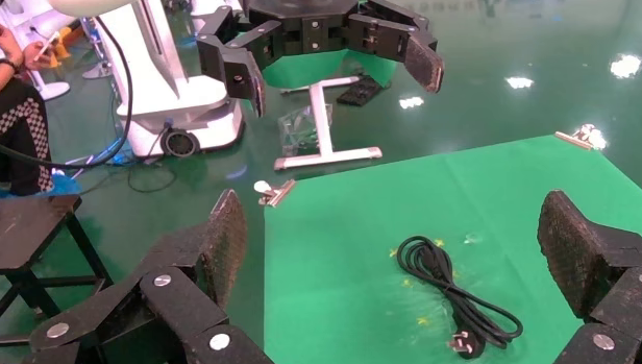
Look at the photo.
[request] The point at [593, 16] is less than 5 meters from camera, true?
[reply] yes
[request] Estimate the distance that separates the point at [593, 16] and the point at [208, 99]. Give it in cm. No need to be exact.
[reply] 268 centimeters
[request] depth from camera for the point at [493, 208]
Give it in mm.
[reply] 679 millimeters
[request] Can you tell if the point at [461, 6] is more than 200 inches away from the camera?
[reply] no
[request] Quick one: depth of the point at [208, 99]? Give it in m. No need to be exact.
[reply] 2.31 meters
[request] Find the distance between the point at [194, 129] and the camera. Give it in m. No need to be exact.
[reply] 2.42 meters
